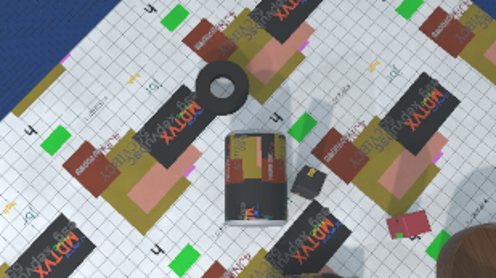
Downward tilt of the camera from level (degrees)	79
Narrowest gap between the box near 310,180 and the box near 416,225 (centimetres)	9.4
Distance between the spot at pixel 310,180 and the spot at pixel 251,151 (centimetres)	7.5
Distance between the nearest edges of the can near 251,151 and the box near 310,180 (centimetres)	0.7
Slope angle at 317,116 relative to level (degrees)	0
